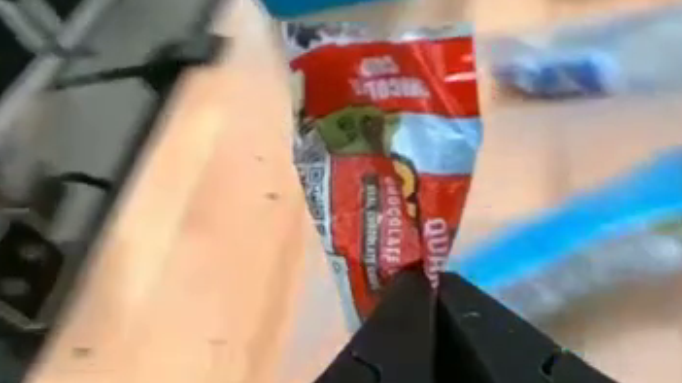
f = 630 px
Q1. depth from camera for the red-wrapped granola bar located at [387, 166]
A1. From the viewpoint of this photo, the red-wrapped granola bar located at [387, 166] is 10.1 centimetres away.

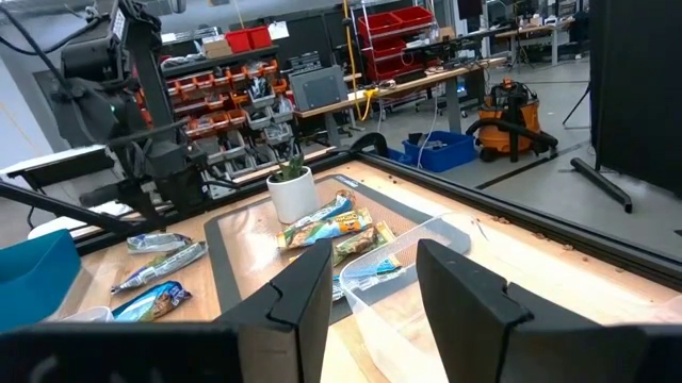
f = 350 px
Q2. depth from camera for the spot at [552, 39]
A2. From the viewpoint of this photo, the spot at [552, 39] is 544.0 centimetres away.

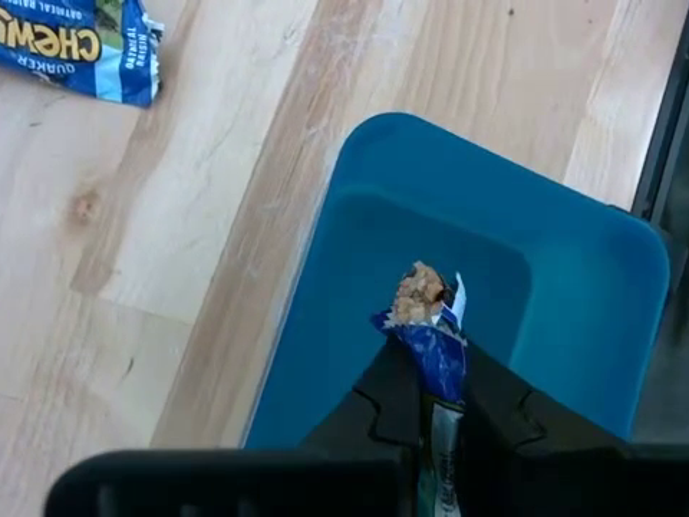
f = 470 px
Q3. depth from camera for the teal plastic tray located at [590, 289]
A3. From the viewpoint of this photo, the teal plastic tray located at [590, 289] is 19.0 centimetres away.

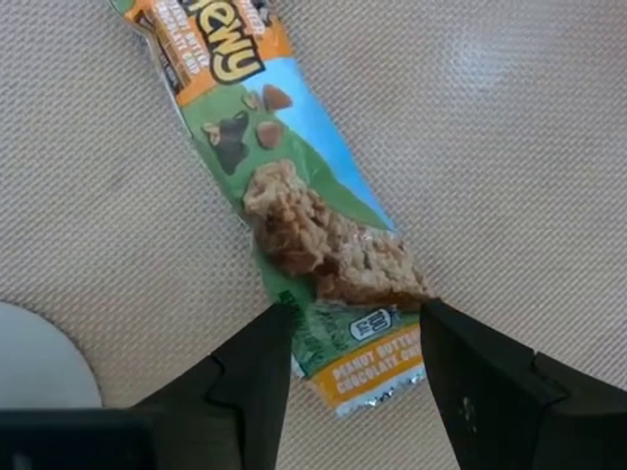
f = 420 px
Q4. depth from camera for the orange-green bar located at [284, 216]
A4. From the viewpoint of this photo, the orange-green bar located at [284, 216] is 10.4 centimetres away.

